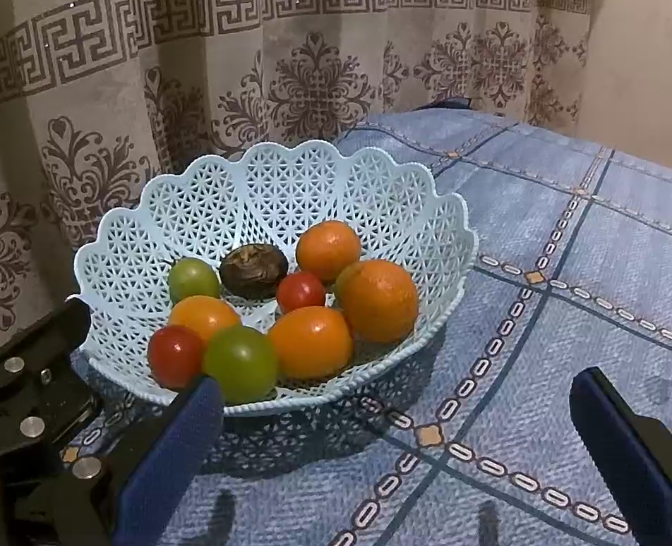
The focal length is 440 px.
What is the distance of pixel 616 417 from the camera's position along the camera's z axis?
0.077 m

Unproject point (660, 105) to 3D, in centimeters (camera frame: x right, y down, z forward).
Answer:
(76.9, -40.3, 77.2)

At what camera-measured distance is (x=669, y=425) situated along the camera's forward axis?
0.161m

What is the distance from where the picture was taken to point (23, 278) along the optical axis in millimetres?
312

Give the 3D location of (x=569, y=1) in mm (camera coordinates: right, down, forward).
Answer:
(528, -643, 763)

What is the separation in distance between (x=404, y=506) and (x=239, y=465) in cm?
7.3

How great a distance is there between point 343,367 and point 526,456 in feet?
0.307

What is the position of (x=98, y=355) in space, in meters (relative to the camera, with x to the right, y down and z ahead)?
(-0.104, 0.036, 0.166)

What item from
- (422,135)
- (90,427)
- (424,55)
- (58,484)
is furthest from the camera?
(424,55)

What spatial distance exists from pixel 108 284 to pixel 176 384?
0.087 meters

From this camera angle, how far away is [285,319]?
0.667 ft

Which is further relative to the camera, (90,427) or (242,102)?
(242,102)

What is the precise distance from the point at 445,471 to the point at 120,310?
7.31 inches

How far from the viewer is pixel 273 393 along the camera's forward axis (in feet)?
0.653

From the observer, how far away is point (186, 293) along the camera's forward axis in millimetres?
247

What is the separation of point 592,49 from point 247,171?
99.0 centimetres

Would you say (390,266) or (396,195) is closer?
(390,266)

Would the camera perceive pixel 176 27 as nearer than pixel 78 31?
No

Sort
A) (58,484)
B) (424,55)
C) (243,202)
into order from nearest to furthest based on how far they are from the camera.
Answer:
(58,484) < (243,202) < (424,55)

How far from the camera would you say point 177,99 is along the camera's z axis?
1.175 feet

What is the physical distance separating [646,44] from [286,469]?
3.657 feet

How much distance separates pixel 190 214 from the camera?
0.292 m

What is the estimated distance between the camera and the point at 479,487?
159 millimetres
